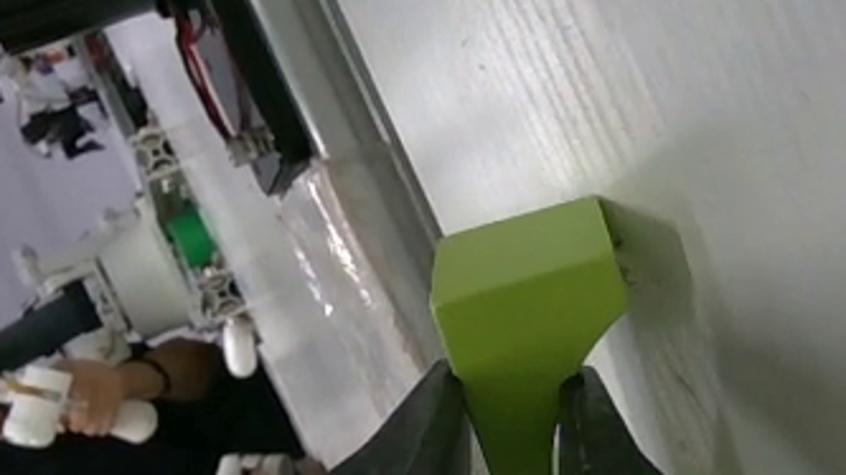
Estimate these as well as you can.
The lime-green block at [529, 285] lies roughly 2.3 cm from the fingertips.
